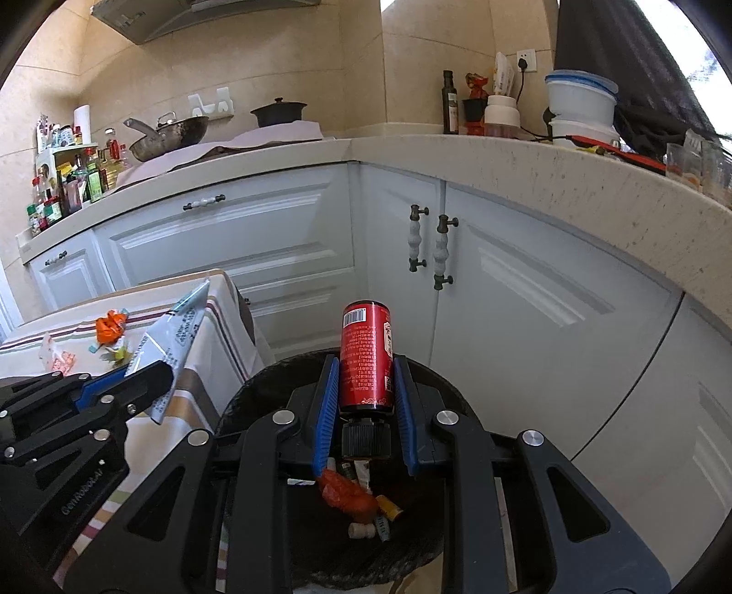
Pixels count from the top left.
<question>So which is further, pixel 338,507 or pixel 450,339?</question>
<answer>Pixel 450,339.</answer>
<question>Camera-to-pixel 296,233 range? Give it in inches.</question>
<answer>29.4 in.</answer>
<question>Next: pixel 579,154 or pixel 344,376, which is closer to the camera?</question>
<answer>Pixel 344,376.</answer>
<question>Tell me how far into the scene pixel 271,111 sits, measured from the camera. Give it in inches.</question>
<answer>29.9 in.</answer>
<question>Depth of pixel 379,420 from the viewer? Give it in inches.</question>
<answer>4.3 in.</answer>
